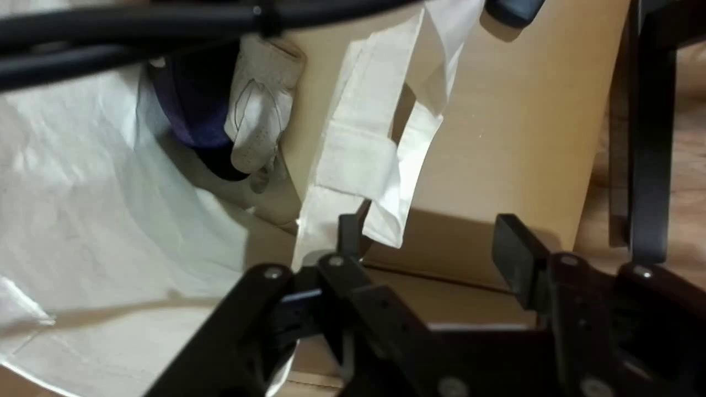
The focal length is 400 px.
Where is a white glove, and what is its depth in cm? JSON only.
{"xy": [262, 105], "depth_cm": 33.4}
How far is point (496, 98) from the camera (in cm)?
44.7
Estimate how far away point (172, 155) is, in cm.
40.2
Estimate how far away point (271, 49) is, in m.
0.30
